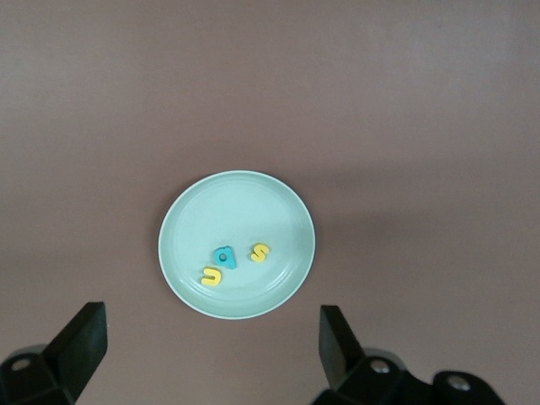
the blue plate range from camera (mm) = 474
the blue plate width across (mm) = 197
